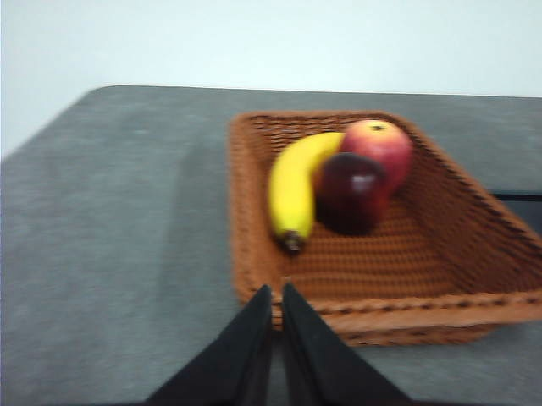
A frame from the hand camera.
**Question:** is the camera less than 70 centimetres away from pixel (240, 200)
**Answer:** Yes

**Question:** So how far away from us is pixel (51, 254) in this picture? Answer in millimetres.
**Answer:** About 308 millimetres

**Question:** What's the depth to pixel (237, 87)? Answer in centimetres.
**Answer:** About 71 centimetres

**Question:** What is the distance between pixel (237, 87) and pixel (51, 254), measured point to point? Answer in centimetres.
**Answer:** About 48 centimetres

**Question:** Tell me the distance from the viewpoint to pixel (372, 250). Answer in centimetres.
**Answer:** About 31 centimetres

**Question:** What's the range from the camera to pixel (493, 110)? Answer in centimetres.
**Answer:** About 66 centimetres

